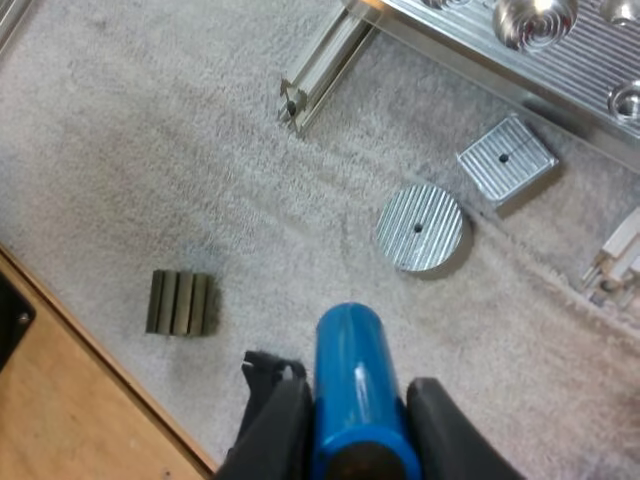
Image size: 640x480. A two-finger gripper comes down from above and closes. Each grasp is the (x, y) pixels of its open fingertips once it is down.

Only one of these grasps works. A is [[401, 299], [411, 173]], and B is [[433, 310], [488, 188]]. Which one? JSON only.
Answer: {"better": "A", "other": "blocked"}

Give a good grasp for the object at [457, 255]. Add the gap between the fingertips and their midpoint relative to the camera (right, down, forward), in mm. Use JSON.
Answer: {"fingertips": [[418, 301], [438, 174]], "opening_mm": 77, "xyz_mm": [59, -7, 356]}

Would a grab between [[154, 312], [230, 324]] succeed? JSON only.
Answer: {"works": true}

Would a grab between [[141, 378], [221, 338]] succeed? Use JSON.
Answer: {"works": false, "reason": "slips"}

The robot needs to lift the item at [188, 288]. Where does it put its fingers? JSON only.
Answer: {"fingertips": [[177, 371], [204, 242]]}

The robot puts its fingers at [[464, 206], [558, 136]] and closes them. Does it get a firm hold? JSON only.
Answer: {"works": false, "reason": "blocked"}

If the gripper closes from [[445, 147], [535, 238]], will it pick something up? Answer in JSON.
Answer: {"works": true}

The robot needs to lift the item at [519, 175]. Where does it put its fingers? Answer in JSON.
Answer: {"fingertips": [[462, 123], [564, 227]]}

